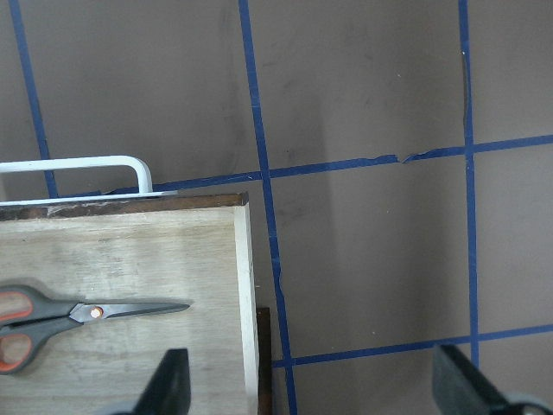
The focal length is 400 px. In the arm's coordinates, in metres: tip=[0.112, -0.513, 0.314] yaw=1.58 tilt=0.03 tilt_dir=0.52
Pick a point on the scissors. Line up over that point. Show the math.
Scissors: at (33, 317)
Going straight down, the gripper lands at: (284, 224)
Error right in the picture ≈ -0.223 m
Error up in the picture ≈ -0.056 m
Picture right, in the arm's axes = (cos(yaw), sin(yaw)) = (cos(1.58), sin(1.58)) = (-0.009, 1.000)
Picture up, in the arm's axes = (-sin(yaw), cos(yaw)) = (-1.000, -0.009)
Move = error right × picture right + error up × picture up = -0.223 × (-0.009, 1.000) + (-0.056) × (-1.000, -0.009) = (0.058, -0.222) m
Goal = tip + move = (0.112, -0.513) + (0.058, -0.222) = (0.170, -0.735) m
Distance to move = √(0.058² + (-0.222)²) = 0.229 m
Already lined up (within 0.02 m)? 0.229 ≥ 0.02, so no
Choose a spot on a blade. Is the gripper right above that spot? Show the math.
Blade: at (83, 313)
Going straight down, the gripper lands at: (284, 224)
Error right in the picture ≈ -0.181 m
Error up in the picture ≈ -0.054 m
Picture right, in the arm's axes = (cos(yaw), sin(yaw)) = (cos(1.58), sin(1.58)) = (-0.009, 1.000)
Picture up, in the arm's axes = (-sin(yaw), cos(yaw)) = (-1.000, -0.009)
Move = error right × picture right + error up × picture up = -0.181 × (-0.009, 1.000) + (-0.054) × (-1.000, -0.009) = (0.056, -0.181) m
Goal = tip + move = (0.112, -0.513) + (0.056, -0.181) = (0.168, -0.694) m
Distance to move = √(0.056² + (-0.181)²) = 0.189 m
Lined up (within 0.02 m)? 0.189 ≥ 0.02, so no
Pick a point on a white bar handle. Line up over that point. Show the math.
White bar handle: at (106, 160)
Going straight down, the gripper lands at: (284, 224)
Error right in the picture ≈ -0.142 m
Error up in the picture ≈ 0.078 m
Picture right, in the arm's axes = (cos(yaw), sin(yaw)) = (cos(1.58), sin(1.58)) = (-0.009, 1.000)
Picture up, in the arm's axes = (-sin(yaw), cos(yaw)) = (-1.000, -0.009)
Move = error right × picture right + error up × picture up = -0.142 × (-0.009, 1.000) + 0.078 × (-1.000, -0.009) = (-0.077, -0.143) m
Goal = tip + move = (0.112, -0.513) + (-0.077, -0.143) = (0.035, -0.656) m
Distance to move = √((-0.077)² + (-0.143)²) = 0.162 m
Already lined up (within 0.02 m)? 0.162 ≥ 0.02, so no
